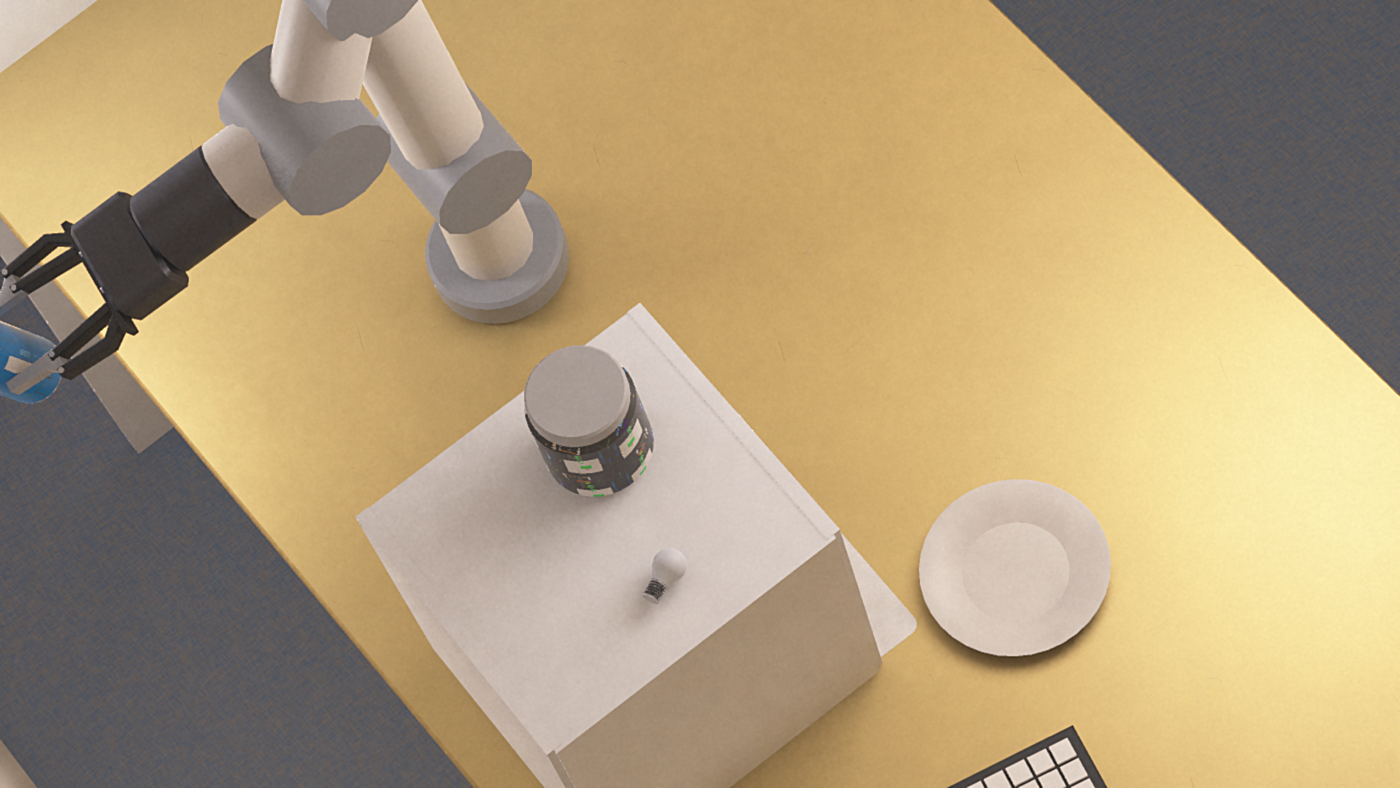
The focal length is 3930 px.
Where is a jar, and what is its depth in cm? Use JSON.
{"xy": [588, 421], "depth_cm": 286.7}
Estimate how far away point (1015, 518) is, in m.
3.177
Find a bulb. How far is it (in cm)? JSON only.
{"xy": [664, 573], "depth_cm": 289.2}
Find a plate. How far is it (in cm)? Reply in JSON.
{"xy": [1014, 567], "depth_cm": 316.0}
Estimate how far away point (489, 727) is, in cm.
317.8
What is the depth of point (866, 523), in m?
3.202
